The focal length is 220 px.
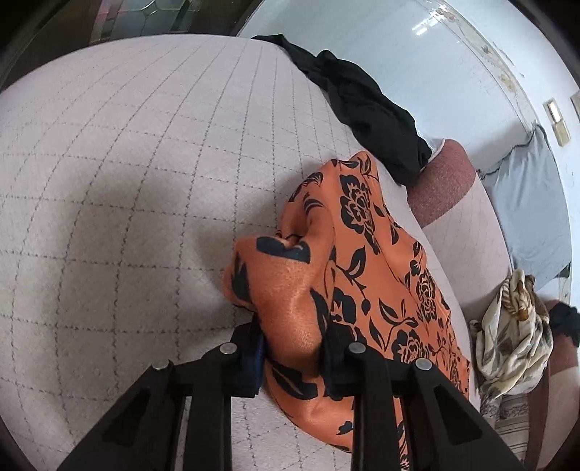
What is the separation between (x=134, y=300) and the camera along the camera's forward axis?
8.8 centimetres

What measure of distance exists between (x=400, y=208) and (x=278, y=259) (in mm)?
347

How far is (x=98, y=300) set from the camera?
0.247ft

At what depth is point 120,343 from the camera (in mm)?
75

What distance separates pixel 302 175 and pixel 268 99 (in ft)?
0.407

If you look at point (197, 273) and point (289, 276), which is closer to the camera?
point (289, 276)

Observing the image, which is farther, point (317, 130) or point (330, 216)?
point (317, 130)

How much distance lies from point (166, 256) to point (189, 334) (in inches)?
1.69

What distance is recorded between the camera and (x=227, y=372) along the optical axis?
70 mm

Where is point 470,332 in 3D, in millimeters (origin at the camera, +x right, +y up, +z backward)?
(539, -245, -466)

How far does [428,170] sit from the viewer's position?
42.2 cm

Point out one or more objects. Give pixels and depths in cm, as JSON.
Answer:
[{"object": "pale quilted mattress", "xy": [127, 181], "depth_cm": 10.4}]

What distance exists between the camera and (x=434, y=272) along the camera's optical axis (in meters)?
0.384

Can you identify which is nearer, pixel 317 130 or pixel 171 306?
pixel 171 306

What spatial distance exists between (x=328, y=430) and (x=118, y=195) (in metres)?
0.182

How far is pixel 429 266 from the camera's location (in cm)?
37.8

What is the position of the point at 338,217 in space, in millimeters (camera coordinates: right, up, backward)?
(38, 24, -164)

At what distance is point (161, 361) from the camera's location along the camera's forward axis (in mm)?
65
